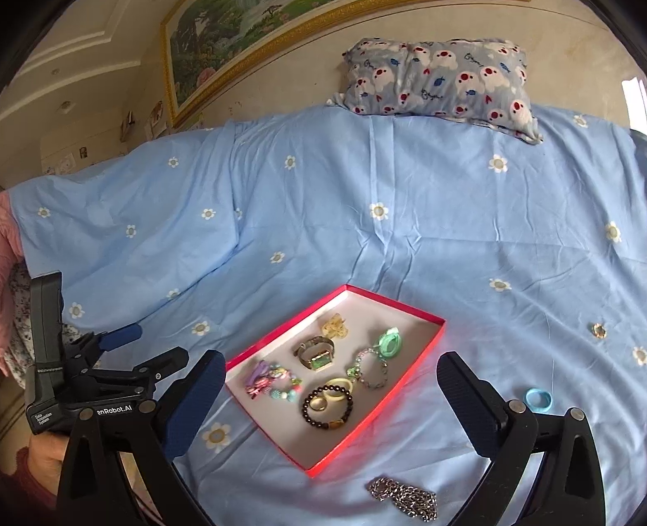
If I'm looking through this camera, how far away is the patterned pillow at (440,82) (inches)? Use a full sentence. From where the picture was taken, the patterned pillow at (440,82) is about 17.3 inches away.
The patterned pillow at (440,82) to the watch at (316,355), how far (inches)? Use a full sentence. In the real scene, the patterned pillow at (440,82) and the watch at (316,355) are separated by 24.9 inches, point to point.
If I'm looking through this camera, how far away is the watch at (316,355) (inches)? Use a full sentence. In this image, the depth of the watch at (316,355) is roughly 13.4 inches.
